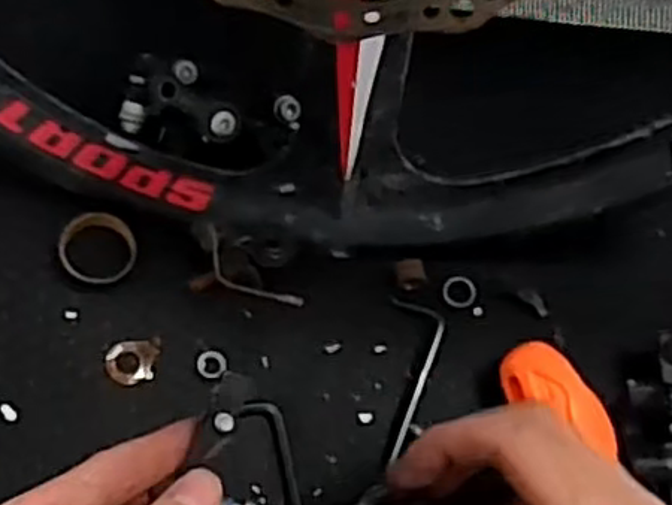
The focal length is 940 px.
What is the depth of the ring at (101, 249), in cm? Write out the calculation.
Edges: (55, 249), (138, 249)
Physical size ≈ 3.5 cm
Size in pixels = 138 - 55 = 83 px
Distance = focal length · physical size / size in pixels = 940 · 3.5 / 83 = 39.6 cm
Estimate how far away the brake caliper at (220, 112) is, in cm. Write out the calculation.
Edges: (125, 82), (295, 140)
Physical size ≈ 7.6 cm
Size in pixels = √((295 - 125)² + (140 - 82)²) = 180 px
Distance = focal length · physical size / size in pixels = 940 · 7.6 / 180 = 39.7 cm
